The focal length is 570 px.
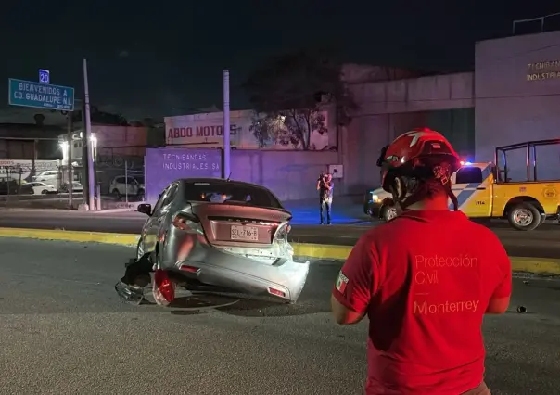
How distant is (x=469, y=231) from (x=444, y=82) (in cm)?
2855

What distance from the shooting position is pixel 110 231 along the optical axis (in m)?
15.6

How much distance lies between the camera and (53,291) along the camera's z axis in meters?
7.80

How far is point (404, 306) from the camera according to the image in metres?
1.97

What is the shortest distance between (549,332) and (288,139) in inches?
1132

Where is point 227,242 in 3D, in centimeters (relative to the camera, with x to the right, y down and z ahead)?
(-59, 51, 643)

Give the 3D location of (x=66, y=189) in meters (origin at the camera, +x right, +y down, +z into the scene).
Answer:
(-15.25, -0.56, 40.44)

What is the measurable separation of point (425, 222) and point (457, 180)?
575 inches

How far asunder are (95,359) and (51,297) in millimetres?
2842

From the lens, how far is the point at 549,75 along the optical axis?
24797 millimetres

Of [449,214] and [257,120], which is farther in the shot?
[257,120]

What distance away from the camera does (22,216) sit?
77.3 ft

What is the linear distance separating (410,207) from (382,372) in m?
0.60

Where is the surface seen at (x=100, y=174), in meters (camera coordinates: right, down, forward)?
(-11.60, -1.47, 36.62)

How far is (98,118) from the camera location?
61.3m

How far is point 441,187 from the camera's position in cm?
208

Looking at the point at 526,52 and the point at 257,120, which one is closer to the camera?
the point at 526,52

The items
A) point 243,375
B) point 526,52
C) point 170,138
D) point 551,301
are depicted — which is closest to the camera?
point 243,375

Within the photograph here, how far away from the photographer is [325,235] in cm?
1480

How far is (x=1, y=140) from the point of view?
50.8m

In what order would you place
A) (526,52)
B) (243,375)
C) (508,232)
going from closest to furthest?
1. (243,375)
2. (508,232)
3. (526,52)

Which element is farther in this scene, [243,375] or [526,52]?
[526,52]

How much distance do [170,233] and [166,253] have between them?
0.79 ft
